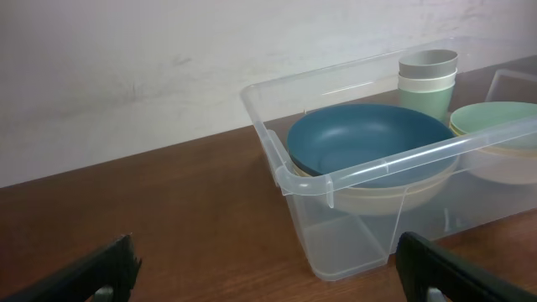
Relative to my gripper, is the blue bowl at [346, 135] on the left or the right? right
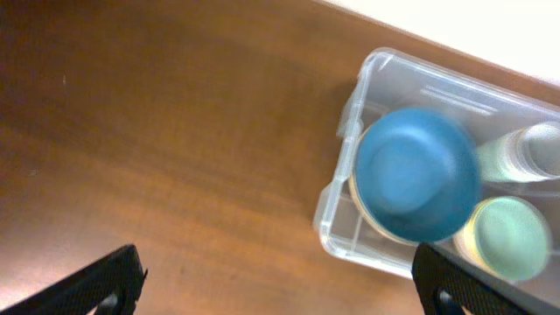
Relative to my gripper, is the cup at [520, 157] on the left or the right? right
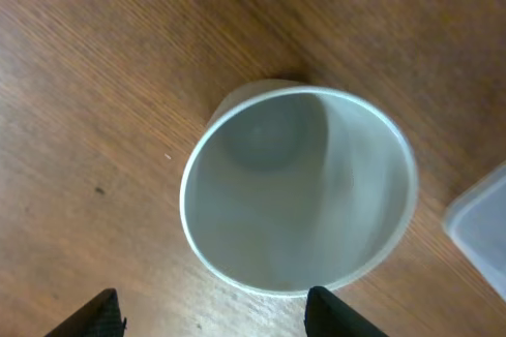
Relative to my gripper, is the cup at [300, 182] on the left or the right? right
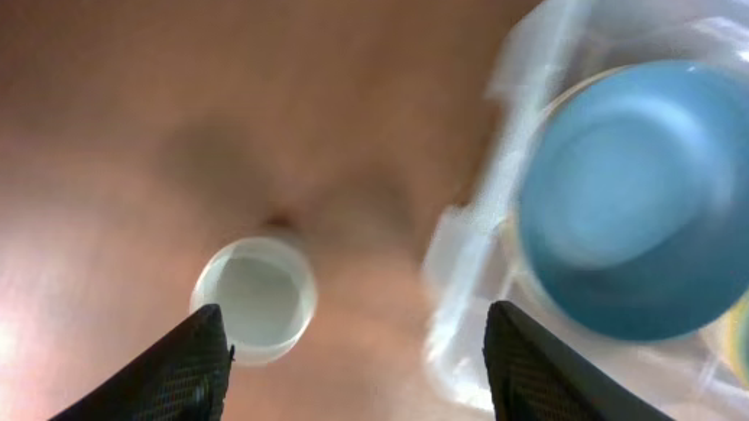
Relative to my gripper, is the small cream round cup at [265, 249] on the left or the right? left
